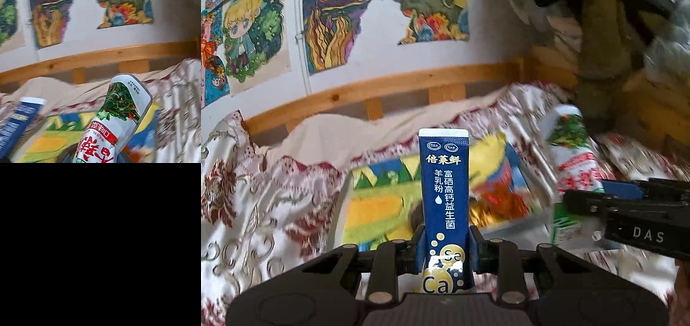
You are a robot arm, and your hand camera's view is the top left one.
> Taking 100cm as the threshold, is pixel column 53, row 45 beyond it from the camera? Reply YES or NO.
NO.
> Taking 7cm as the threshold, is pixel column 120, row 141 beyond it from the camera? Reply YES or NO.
YES.
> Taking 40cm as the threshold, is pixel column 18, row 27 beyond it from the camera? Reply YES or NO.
YES.
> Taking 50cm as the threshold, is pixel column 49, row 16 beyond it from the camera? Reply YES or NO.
YES.
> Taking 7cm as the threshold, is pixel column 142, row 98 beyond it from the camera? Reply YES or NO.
YES.
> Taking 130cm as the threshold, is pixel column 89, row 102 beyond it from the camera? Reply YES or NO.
NO.
